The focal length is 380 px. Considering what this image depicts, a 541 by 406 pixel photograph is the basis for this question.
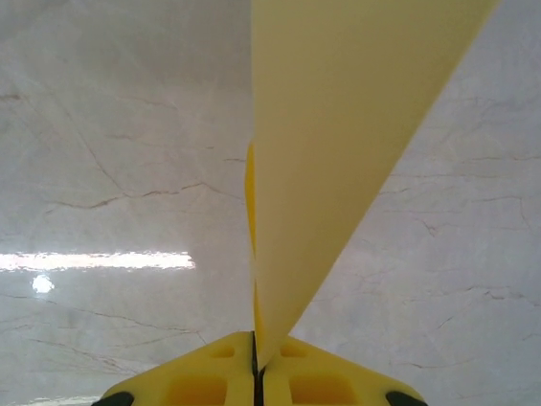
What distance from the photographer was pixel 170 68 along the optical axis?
6.17 inches

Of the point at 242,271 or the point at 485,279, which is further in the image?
the point at 485,279

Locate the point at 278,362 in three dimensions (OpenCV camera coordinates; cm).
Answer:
(0.1, 3.1, 7.2)

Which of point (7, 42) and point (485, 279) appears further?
point (485, 279)

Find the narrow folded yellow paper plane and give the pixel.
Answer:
(333,123)

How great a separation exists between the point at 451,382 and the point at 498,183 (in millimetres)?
165

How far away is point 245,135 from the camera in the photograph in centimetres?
17.7

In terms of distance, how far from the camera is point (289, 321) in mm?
71

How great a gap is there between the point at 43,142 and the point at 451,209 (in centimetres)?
22.2

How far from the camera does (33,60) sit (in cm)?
14.0

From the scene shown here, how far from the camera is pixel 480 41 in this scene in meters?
0.199

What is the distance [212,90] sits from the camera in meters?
0.165

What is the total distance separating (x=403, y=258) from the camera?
0.235 m

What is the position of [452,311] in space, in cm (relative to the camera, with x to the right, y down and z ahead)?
(12.8, 7.7, 26.8)

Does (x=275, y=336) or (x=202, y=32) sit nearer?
(x=275, y=336)

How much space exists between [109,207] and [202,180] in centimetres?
4.4

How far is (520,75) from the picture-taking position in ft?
0.703

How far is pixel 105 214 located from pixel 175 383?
12.1 centimetres
